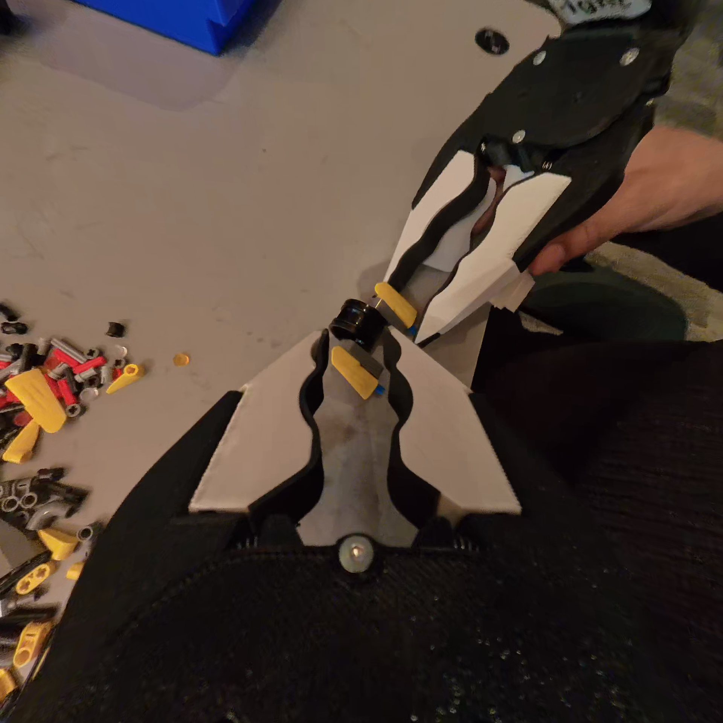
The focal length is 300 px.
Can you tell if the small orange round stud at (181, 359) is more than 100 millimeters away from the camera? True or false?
true
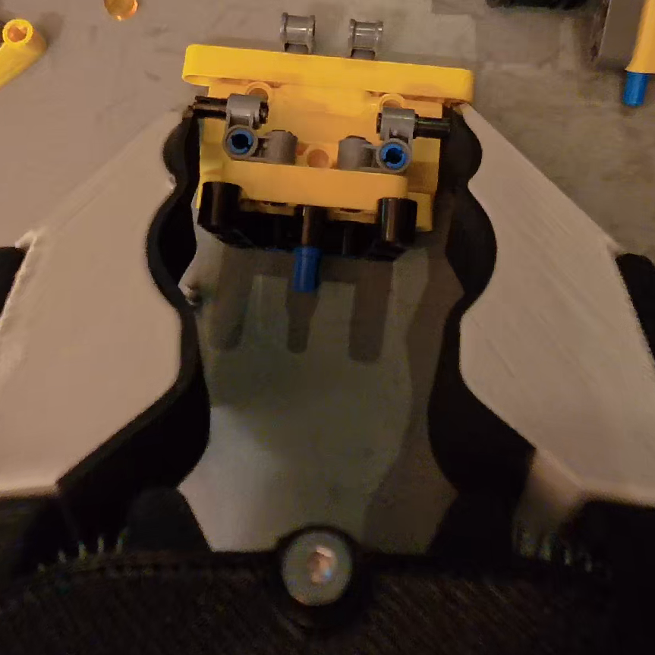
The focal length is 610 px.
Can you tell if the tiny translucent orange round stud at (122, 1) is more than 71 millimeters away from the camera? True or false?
true
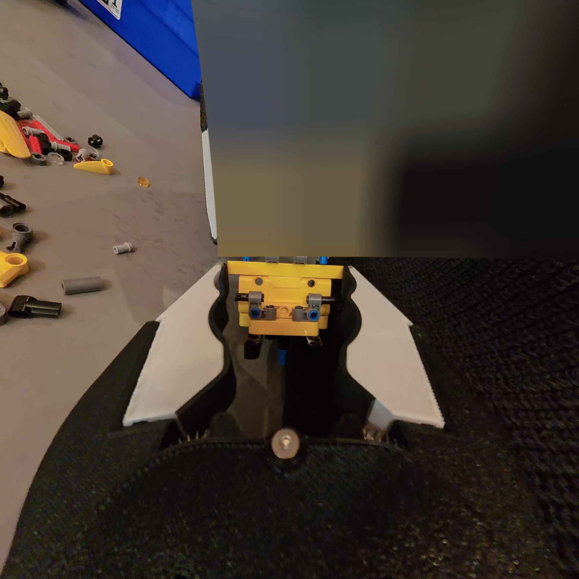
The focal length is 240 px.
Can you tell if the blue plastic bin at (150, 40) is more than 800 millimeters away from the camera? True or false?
false
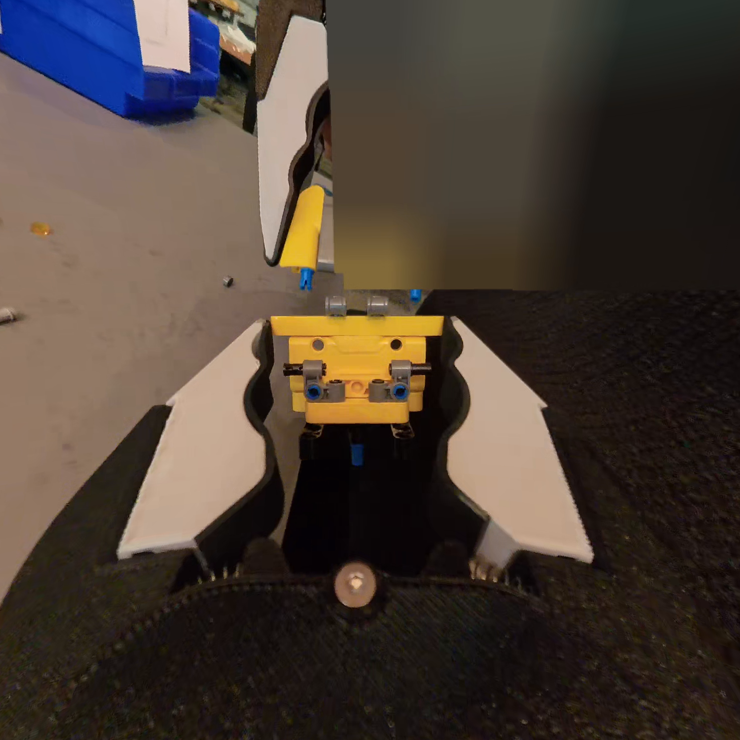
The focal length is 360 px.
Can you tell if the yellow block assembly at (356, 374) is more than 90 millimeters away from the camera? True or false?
true
